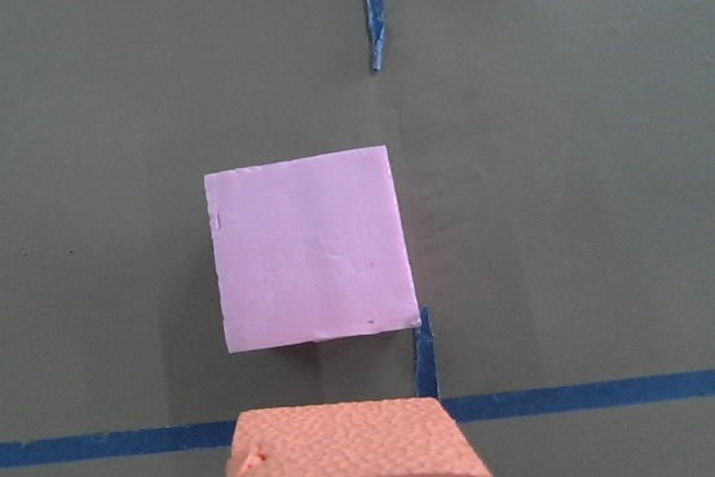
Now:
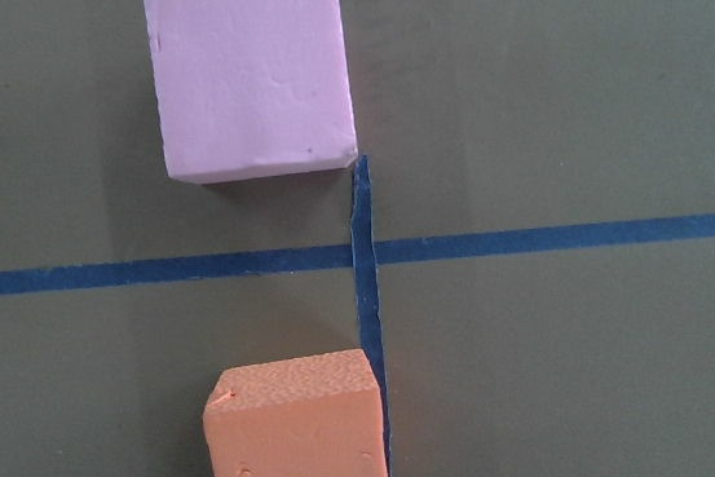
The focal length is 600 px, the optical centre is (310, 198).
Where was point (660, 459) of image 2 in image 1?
out of view
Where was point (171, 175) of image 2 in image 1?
[231, 351]
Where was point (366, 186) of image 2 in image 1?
[428, 340]
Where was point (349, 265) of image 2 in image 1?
hidden
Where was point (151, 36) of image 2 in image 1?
[212, 216]
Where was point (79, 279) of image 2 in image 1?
[139, 448]
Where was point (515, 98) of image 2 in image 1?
[575, 244]
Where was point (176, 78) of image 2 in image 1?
[236, 254]
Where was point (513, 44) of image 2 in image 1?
[568, 190]
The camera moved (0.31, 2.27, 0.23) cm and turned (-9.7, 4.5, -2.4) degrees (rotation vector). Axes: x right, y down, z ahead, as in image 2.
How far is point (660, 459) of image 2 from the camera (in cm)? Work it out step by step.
In image 1: out of view, so can't triangulate
Depth by eye ≈ 25.4 cm
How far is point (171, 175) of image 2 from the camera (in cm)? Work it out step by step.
In image 1: (231, 351)
Lens distortion: small
With the camera's turn undone = (231, 351) rotated by (9.7, -4.5, 2.4) degrees = (181, 243)
Shift in y = 243 - 175 = 68 px
Pixels from centre = 243 - 198 = 45 px
Depth = (focal length · move down - pixels from centre · move ahead) / shift = (600 · 2.27 - 45 · 0.23) / 68 = (1362 - 10.35) / 68 = 1351.65 / 68 = 19.9 cm
